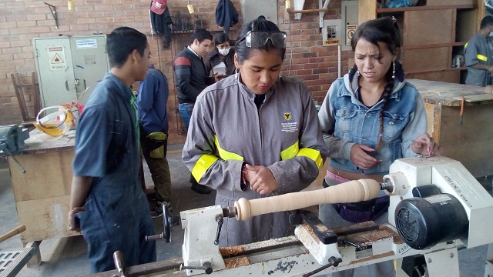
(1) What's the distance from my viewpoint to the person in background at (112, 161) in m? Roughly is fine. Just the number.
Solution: 3.2
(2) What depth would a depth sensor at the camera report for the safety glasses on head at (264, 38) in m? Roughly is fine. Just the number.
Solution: 2.7
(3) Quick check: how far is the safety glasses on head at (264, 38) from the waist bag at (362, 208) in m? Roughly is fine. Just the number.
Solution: 1.1
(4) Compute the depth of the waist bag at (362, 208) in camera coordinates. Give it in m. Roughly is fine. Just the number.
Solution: 3.0
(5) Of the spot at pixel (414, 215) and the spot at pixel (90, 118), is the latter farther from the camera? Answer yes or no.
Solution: yes
